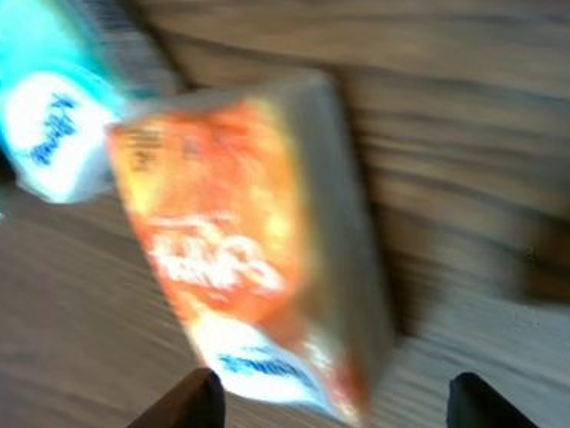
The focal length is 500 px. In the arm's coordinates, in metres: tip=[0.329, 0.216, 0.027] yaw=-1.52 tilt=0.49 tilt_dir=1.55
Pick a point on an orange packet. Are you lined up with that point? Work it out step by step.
Orange packet: pixel (233, 164)
Where the gripper would land: (375, 347)
Gap right in the image ≈ -0.026 m
Gap up in the image ≈ 0.039 m
Image right, in the arm's axes = (cos(yaw), sin(yaw)) = (cos(-1.52), sin(-1.52)) = (0.051, -0.999)
Image up, in the arm's axes = (-sin(yaw), cos(yaw)) = (0.999, 0.051)
Move = gap right * image right + gap up * image up = -0.026 * (0.051, -0.999) + 0.039 * (0.999, 0.051) = (0.038, 0.028) m
Goal = tip + move = (0.329, 0.216) + (0.038, 0.028) = (0.367, 0.244) m
Distance to move = sqrt(0.038^2 + 0.028^2) = 0.047 m
Lined up (within 0.02 m)? 0.047 >= 0.02, so no
